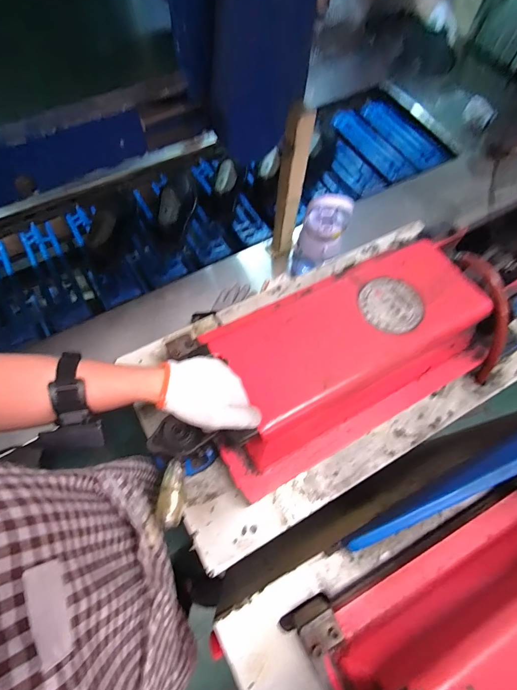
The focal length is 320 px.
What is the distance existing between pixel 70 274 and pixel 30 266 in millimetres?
123

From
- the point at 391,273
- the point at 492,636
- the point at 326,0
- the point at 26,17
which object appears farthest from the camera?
the point at 326,0

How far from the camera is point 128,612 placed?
282 mm

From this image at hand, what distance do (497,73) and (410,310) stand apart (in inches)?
63.39

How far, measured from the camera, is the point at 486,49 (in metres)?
1.521

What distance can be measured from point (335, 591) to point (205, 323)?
0.490m

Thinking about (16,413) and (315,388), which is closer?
(16,413)

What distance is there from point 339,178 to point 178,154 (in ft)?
1.716

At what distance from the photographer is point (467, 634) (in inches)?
13.01

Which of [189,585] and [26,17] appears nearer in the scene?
[26,17]

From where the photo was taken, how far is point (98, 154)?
522mm

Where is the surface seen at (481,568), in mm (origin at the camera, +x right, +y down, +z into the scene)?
(290, 296, 400)

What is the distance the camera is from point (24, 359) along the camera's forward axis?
344 mm

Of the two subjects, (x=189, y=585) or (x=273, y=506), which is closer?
(x=273, y=506)

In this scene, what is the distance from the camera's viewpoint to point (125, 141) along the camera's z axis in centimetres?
53.4

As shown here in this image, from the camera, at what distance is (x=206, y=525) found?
46.0 centimetres

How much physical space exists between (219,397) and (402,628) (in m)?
0.362

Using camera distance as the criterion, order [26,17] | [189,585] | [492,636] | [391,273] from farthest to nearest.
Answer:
[189,585]
[26,17]
[391,273]
[492,636]

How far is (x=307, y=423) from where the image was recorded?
463mm

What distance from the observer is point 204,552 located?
0.445 m

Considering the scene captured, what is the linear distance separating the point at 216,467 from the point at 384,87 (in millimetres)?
1527

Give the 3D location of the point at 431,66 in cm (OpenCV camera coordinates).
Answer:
(64.5, -102.3, 137.9)

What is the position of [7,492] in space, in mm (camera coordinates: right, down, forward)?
(-179, 107, 212)
